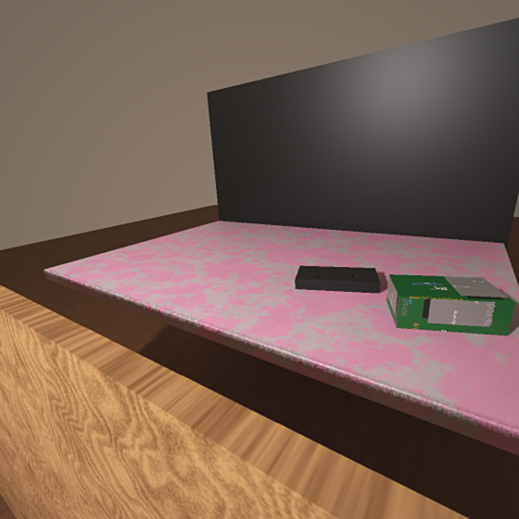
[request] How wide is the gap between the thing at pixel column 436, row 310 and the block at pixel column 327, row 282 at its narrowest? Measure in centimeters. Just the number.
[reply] 3.4
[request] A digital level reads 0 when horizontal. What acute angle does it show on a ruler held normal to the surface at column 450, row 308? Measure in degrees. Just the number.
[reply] 0
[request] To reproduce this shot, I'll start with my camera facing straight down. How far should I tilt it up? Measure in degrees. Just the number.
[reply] 72
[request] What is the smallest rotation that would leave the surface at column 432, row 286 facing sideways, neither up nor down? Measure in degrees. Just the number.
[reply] 90
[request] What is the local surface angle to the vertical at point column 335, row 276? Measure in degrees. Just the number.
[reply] 89
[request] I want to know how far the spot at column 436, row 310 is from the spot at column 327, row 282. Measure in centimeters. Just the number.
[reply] 21.0
